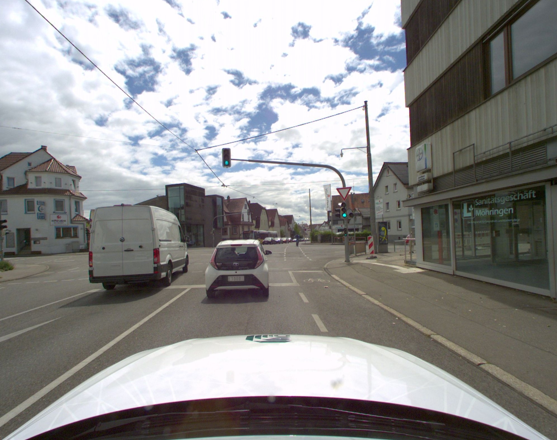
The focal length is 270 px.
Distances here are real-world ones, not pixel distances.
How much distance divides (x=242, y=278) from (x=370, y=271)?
5.80m

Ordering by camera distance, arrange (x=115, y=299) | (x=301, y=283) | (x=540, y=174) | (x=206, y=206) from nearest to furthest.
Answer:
1. (x=540, y=174)
2. (x=115, y=299)
3. (x=301, y=283)
4. (x=206, y=206)

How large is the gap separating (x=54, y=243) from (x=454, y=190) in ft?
135

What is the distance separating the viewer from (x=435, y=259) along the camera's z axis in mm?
9498

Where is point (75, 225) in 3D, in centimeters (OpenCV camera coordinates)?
(-2654, 76, 3387)

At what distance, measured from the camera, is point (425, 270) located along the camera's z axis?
9.76m

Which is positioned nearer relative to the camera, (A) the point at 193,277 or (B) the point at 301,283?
(B) the point at 301,283

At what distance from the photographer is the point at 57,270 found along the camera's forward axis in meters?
16.0

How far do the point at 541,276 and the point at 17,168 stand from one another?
155 ft

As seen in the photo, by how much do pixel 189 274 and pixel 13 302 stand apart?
5621 mm

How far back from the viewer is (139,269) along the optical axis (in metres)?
7.23

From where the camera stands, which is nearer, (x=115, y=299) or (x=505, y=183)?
(x=505, y=183)

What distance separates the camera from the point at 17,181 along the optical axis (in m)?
32.4

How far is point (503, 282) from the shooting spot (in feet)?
21.9

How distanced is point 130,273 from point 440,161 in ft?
32.2

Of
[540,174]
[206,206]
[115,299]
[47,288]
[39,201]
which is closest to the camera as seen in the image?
[540,174]

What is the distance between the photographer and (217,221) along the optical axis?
50198 millimetres

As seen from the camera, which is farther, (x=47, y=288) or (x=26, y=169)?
(x=26, y=169)

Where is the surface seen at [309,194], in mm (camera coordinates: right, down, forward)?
(6295, -5114, 57117)

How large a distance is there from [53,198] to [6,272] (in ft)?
75.7

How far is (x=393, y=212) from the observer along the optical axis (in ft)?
145

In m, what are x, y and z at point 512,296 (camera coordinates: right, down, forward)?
(4.94, 1.61, 5.96)

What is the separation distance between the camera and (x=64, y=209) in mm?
33254
